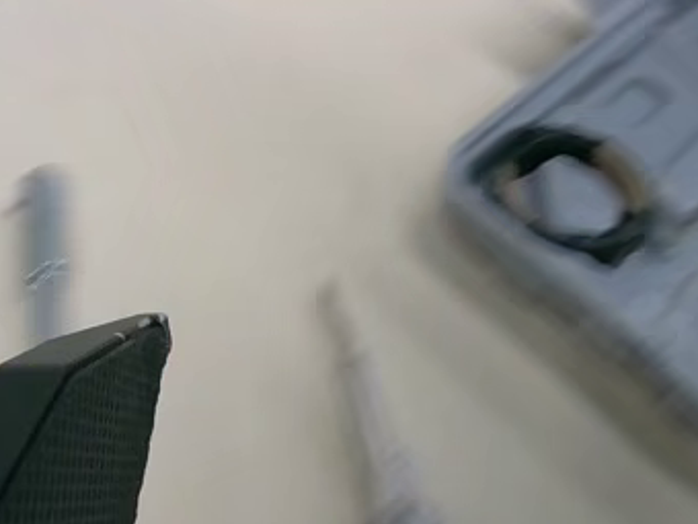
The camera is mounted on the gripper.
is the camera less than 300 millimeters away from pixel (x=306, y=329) Yes.
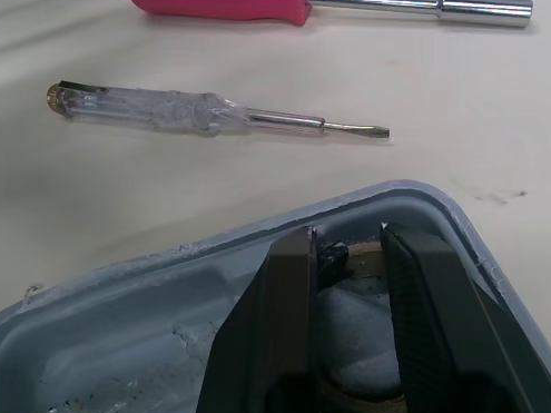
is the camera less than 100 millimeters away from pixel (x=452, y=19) No.
